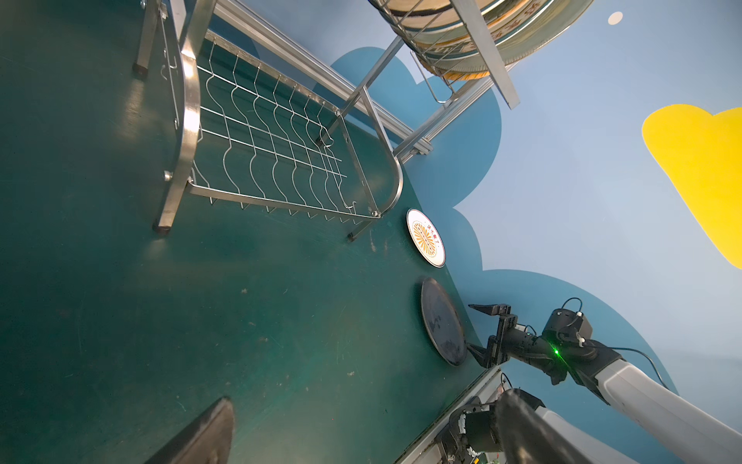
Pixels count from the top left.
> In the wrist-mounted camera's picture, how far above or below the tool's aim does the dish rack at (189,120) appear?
81 millimeters up in the tool frame.
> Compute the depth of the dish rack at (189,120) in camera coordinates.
I'd say 203 millimeters.
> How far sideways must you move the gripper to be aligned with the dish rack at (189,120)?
About 139 millimeters to the left, I think.
